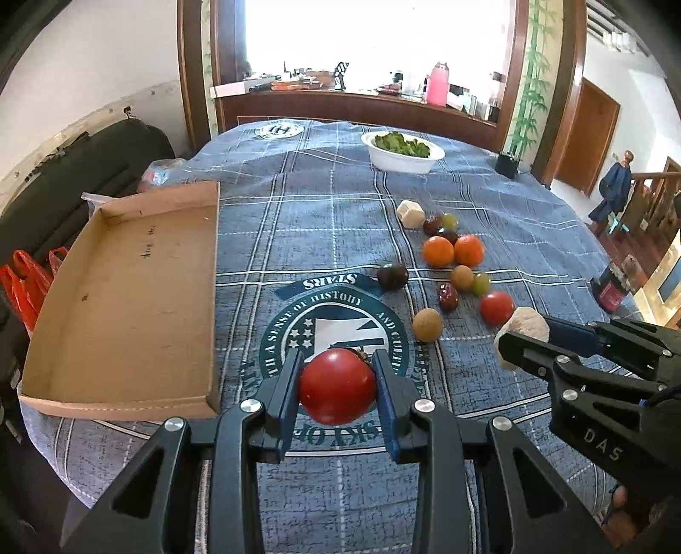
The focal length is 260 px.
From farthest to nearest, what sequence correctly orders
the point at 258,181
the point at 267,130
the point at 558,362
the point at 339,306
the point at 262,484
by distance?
the point at 267,130, the point at 258,181, the point at 339,306, the point at 262,484, the point at 558,362

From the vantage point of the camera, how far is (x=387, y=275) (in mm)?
232

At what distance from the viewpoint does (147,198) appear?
286mm

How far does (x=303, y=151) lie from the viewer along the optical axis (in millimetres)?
418

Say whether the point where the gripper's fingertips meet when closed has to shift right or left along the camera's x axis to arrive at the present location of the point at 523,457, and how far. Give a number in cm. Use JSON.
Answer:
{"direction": "right", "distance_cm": 5.3}

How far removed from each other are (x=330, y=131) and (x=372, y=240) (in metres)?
0.45

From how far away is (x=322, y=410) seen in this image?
0.307 feet

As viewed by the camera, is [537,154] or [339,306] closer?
[339,306]

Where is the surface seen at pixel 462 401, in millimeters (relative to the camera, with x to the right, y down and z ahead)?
(94, 85, 169)

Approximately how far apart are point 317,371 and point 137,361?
172 mm

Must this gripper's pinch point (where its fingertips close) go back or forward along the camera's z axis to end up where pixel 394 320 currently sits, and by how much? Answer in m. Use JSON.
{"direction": "forward", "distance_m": 0.088}

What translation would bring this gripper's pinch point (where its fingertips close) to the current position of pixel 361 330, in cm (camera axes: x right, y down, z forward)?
(2.0, -0.1, 8.1)

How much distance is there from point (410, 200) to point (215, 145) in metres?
0.46

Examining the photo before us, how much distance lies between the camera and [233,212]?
1.056 feet

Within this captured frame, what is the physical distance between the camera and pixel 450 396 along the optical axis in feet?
0.57

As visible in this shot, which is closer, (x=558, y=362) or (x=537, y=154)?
(x=558, y=362)

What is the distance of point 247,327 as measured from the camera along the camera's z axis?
206mm

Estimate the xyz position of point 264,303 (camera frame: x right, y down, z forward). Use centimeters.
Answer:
(-6.5, 1.3, 22.5)

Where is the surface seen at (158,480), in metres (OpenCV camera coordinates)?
(-0.046, 0.049, 0.042)

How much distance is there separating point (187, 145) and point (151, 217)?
1.31m

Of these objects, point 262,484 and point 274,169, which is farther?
point 274,169

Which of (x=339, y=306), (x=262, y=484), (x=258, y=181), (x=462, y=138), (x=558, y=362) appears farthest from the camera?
(x=462, y=138)

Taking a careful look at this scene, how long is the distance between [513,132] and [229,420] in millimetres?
1200

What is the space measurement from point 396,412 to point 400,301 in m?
0.16

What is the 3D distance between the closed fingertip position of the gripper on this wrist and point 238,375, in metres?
0.09

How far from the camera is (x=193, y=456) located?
6.1cm

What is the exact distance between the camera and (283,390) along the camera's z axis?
8.8 cm
